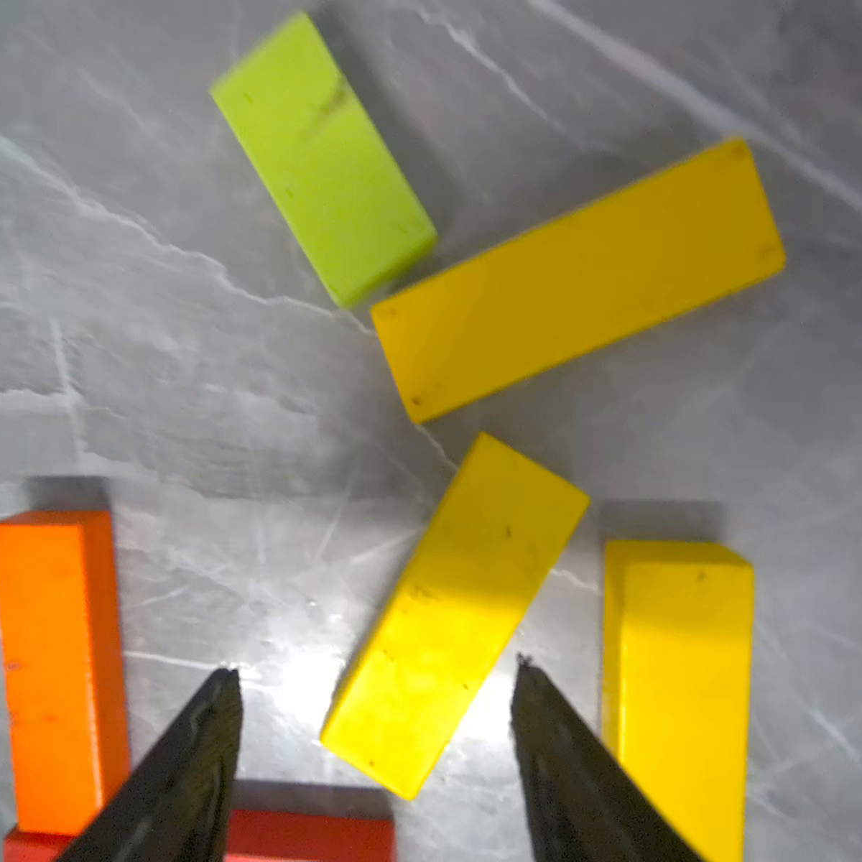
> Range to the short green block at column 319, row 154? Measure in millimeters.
Estimated at 120 mm.
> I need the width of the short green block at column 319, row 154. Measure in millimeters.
It measures about 30 mm.
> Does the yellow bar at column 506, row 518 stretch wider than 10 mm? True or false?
true
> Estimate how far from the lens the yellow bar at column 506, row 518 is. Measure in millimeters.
The camera is 122 mm from the yellow bar at column 506, row 518.
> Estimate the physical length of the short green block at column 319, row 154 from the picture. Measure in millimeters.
I'd say 63 mm.
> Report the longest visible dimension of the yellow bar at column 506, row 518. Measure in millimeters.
It measures roughly 90 mm.
